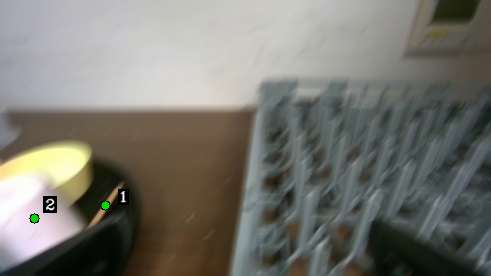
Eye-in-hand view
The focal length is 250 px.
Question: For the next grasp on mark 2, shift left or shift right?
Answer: Left.

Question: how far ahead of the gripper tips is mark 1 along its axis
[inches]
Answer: 7.5 inches.

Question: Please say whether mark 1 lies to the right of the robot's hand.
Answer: No.

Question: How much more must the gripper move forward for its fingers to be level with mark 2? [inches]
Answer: 4.3 inches.

